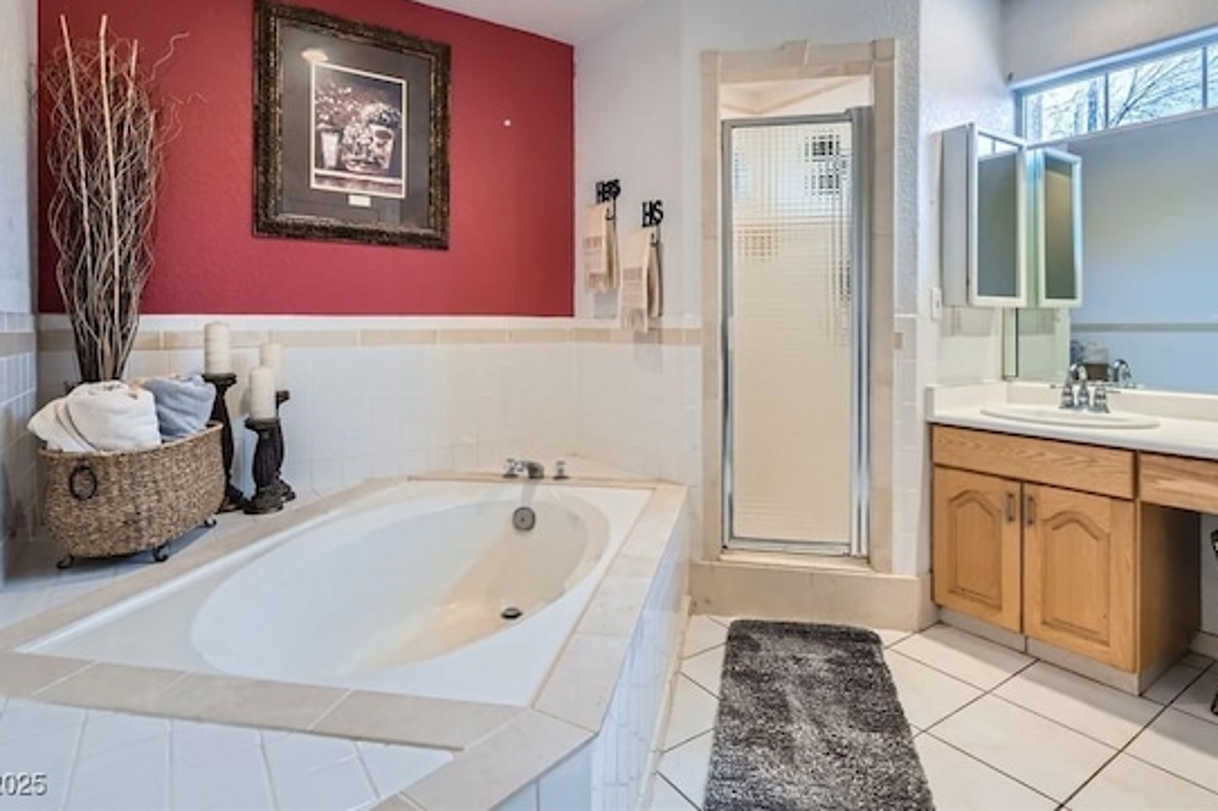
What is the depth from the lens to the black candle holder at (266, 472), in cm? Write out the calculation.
Opposite edges: (264, 418), (264, 514)
Physical span across the line of sight ≈ 30.4 cm
Span in the image = 514 − 418 = 96 px
Focal length ≈ 640 px
Depth = focal length × physical span ÷ span in the image = 640 × 30.4 ÷ 96 = 202.7 cm
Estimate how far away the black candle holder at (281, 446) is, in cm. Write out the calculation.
Opposite edges: (281, 389), (287, 502)
Physical span across the line of sight ≈ 37.0 cm
Span in the image = √((287 − 281)² + (502 − 389)²) = 113 px
Depth = focal length × physical span ÷ span in the image = 640 × 37.0 ÷ 113 = 209.6 cm
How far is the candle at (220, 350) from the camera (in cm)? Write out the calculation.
Opposite edges: (218, 321), (217, 374)
Physical span across the line of sight ≈ 16.6 cm
Span in the image = √((218 − 217)² + (374 − 321)²) = 53 px
Depth = focal length × physical span ÷ span in the image = 640 × 16.6 ÷ 53 = 200.5 cm
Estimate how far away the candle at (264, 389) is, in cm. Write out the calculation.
Opposite edges: (262, 365), (262, 420)
Physical span across the line of sight ≈ 17.6 cm
Span in the image = 420 − 365 = 55 px
Depth = focal length × physical span ÷ span in the image = 640 × 17.6 ÷ 55 = 204.8 cm
